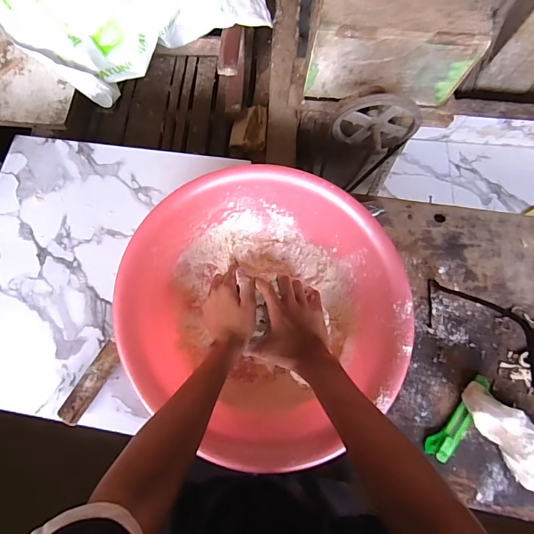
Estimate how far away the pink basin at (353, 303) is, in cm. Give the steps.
Edges: (262, 163), (262, 473)
True size: about 47.2 cm
Size in the image = 473 - 163 = 310 px
Focal length: about 390 px
Distance = focal length * true size / size in the image = 390 * 47.2 / 310 = 59.4 cm
